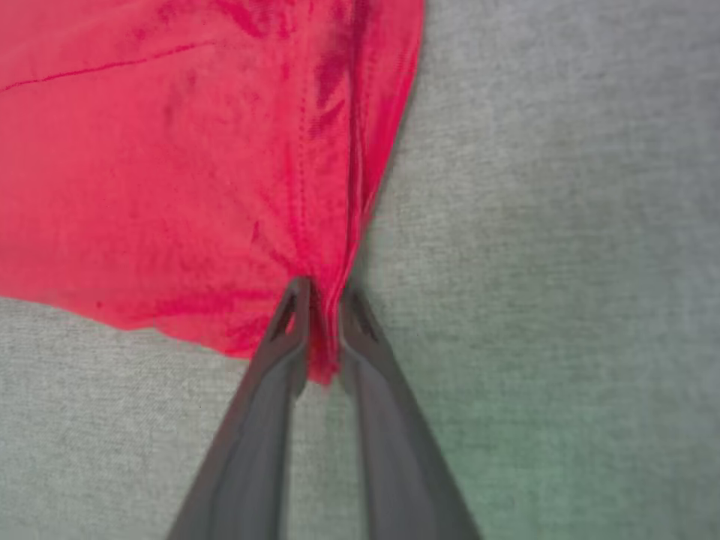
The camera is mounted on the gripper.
1. Which of pixel <535, 72> or pixel <69, 100> is the shorter distance from the camera? Reply in plain English.
Should be pixel <535, 72>.
